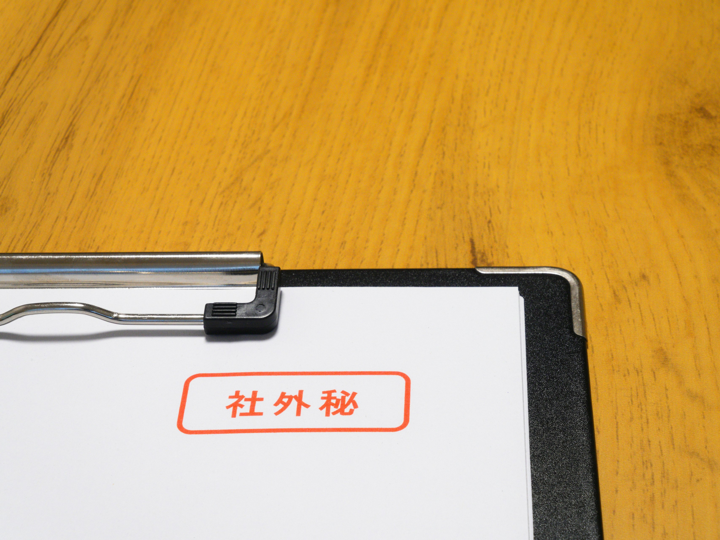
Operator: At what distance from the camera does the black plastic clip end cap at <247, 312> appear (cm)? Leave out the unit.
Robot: 21.4
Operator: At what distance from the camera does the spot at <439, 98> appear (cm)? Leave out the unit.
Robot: 28.2
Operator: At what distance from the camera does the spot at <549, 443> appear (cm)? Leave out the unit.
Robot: 21.1
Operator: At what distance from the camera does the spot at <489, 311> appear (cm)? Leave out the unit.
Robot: 22.0
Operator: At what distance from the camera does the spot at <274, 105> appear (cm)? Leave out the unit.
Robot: 28.1
